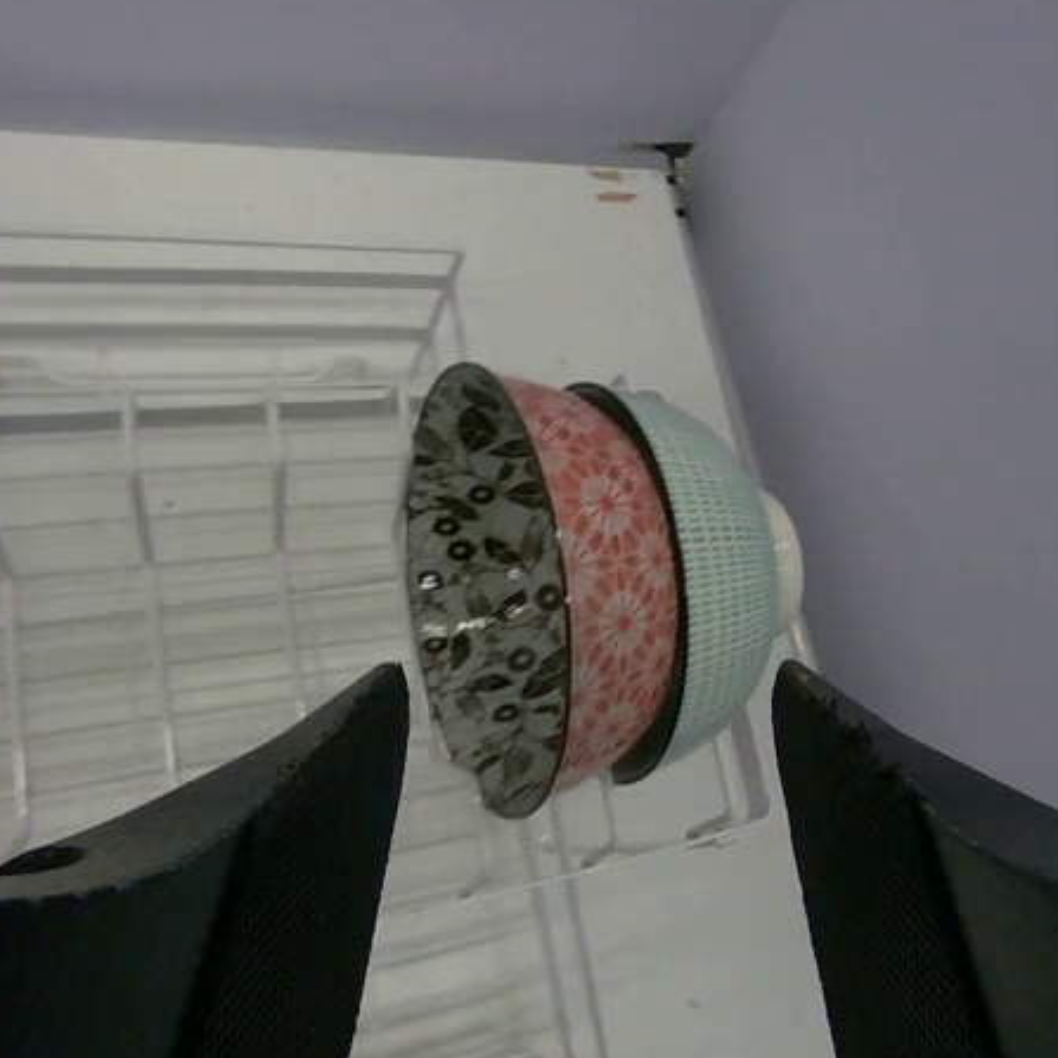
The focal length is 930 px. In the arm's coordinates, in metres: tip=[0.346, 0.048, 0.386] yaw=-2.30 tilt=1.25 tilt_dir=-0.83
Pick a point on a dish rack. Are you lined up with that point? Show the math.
Dish rack: at (114, 453)
Where the gripper would land if lowered vertically: (373, 826)
Gap right in the picture: about -0.155 m
Gap up in the picture: about 0.189 m
Picture right, in the arm's axes = (cos(yaw), sin(yaw)) = (cos(-2.30), sin(-2.30)) = (-0.666, -0.746)
Picture up, in the arm's axes = (-sin(yaw), cos(yaw)) = (0.746, -0.666)
Move = gap right * picture right + gap up * picture up = -0.155 * (-0.666, -0.746) + 0.189 * (0.746, -0.666) = (0.244, -0.010) m
Goal = tip + move = (0.346, 0.048) + (0.244, -0.010) = (0.590, 0.038) m
Length of the move = sqrt(0.244^2 + (-0.010)^2) = 0.244 m
Lined up (within 0.02 m)? 0.244 >= 0.02, so no
